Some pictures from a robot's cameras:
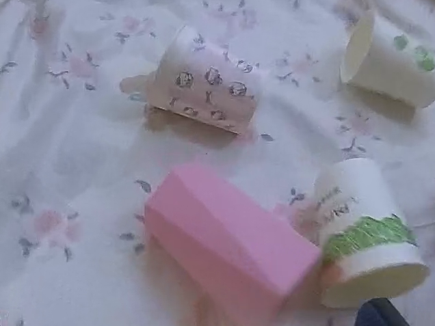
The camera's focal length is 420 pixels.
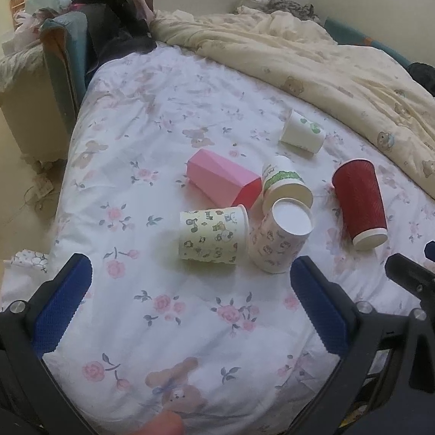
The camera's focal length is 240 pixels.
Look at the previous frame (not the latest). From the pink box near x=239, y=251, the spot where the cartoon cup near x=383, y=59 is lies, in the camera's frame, 5.3 in right, 5.3 in up and 3.4 in forward.
